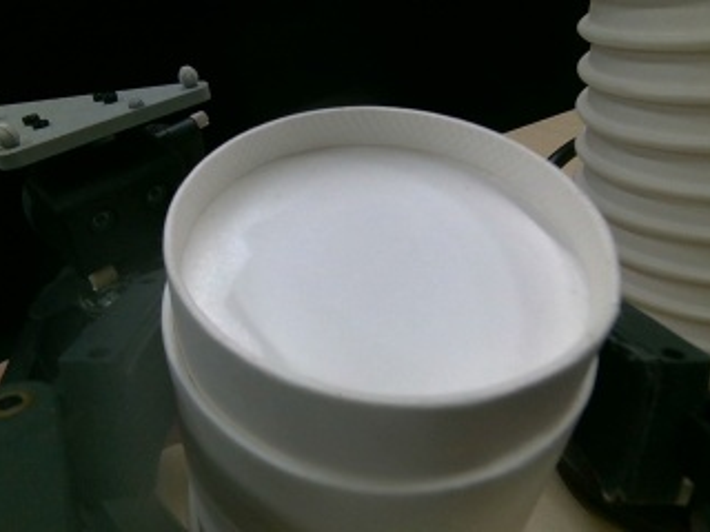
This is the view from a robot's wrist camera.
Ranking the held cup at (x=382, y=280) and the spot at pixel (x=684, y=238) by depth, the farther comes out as the spot at pixel (x=684, y=238).
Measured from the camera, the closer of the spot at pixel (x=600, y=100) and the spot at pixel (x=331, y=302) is the spot at pixel (x=331, y=302).
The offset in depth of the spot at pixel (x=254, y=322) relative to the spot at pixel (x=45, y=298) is -8 centimetres.
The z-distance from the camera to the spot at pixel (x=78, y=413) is 6 centimetres.
